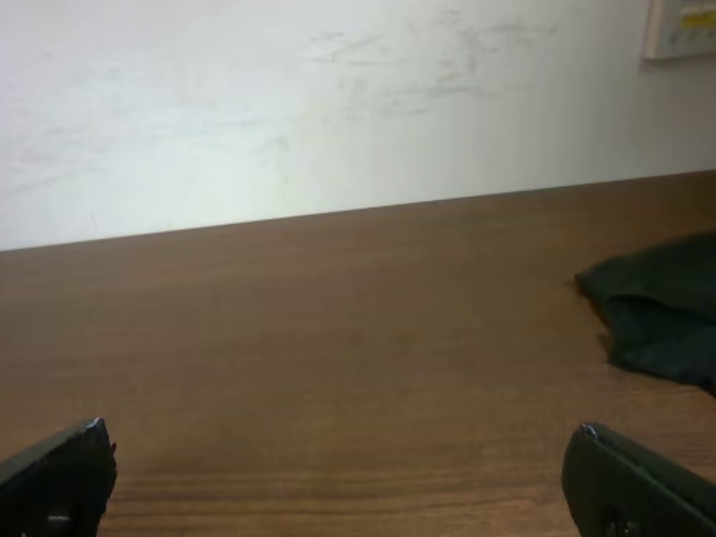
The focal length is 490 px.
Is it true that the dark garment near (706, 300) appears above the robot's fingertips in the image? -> yes
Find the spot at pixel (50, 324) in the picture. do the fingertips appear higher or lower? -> lower
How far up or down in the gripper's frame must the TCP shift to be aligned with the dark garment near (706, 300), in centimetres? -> 10.6 down
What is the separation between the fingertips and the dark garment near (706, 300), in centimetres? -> 39.5
